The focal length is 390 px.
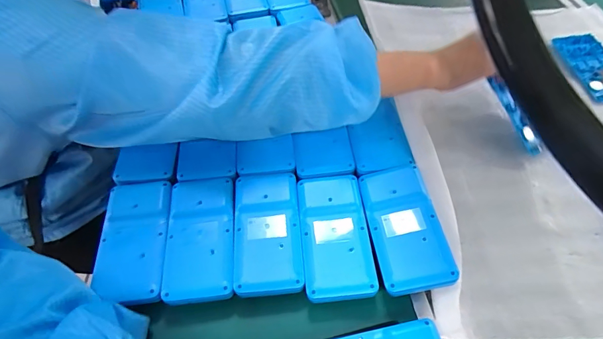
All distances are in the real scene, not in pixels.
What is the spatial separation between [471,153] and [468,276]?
0.169 meters

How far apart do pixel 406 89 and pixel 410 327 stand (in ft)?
0.873

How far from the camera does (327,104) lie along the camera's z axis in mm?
420

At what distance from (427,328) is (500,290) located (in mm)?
105

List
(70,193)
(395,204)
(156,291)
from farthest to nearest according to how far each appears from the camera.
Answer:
(70,193), (395,204), (156,291)

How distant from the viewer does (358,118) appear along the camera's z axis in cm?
42.1

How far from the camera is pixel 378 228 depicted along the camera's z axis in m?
0.404

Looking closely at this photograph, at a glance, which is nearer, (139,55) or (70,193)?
(139,55)

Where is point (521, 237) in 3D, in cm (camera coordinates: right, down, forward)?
(24.1, 7.4, 42.5)

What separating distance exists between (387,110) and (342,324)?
267 mm

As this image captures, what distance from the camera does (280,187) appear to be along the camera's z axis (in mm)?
441

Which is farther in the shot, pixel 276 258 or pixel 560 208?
pixel 560 208

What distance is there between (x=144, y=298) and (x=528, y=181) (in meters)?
0.448

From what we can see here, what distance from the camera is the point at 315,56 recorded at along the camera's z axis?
0.406 m

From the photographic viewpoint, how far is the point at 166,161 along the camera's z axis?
46.4 cm

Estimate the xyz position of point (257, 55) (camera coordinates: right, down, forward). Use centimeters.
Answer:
(-4.6, -11.8, 40.1)

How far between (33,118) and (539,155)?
601 mm

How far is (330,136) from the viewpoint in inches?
19.00

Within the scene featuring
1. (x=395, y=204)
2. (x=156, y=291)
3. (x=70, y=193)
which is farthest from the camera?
(x=70, y=193)

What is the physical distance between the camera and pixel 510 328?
0.374m

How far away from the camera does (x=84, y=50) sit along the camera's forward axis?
0.377 meters

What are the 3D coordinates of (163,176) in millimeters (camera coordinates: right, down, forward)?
(-165, 8, 462)

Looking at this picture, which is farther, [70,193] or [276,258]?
[70,193]
